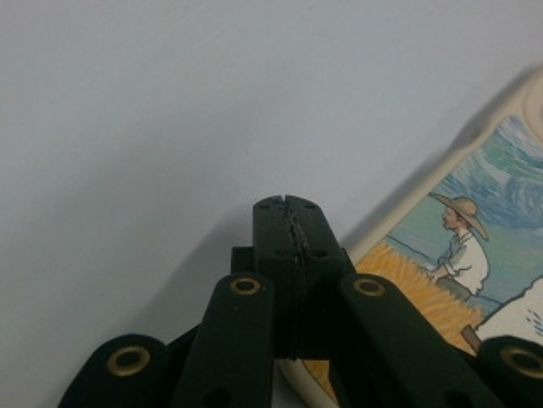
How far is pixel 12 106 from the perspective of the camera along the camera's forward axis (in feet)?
0.42

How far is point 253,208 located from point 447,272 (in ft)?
0.21

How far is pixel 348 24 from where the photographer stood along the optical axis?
0.16 metres

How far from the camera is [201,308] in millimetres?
111

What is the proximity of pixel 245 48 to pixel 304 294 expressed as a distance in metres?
0.11

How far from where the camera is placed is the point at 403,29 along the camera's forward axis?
16.7cm

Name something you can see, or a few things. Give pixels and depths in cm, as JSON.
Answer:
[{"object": "case", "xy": [504, 230], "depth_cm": 13.4}]

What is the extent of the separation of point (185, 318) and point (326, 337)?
4.7 centimetres

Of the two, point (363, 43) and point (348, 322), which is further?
point (363, 43)

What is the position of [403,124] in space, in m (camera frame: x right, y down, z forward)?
(0.051, -0.031, 0.146)

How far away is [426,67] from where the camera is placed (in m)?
0.16

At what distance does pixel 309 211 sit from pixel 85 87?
0.328 ft

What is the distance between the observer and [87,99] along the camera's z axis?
5.25 inches

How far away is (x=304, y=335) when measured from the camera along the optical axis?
8.0 cm

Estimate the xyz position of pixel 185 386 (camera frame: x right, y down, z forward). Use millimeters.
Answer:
(-12, 25, 49)

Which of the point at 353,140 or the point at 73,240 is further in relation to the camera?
the point at 353,140

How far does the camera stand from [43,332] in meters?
0.10

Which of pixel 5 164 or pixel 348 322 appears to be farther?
pixel 5 164
